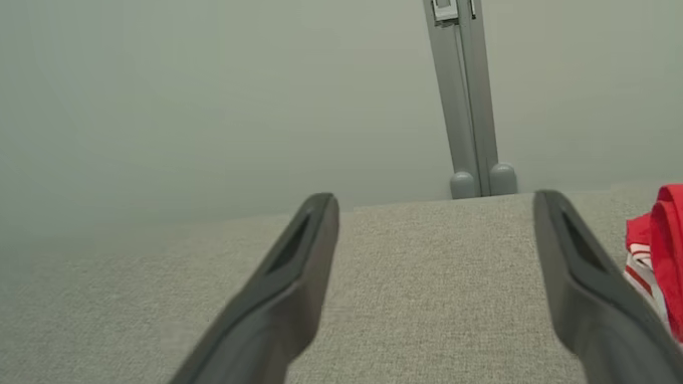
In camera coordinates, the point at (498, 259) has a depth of 343 mm.
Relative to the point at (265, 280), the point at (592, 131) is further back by 548 mm.
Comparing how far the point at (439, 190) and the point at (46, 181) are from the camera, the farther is the point at (46, 181).
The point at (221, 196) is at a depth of 819 mm.
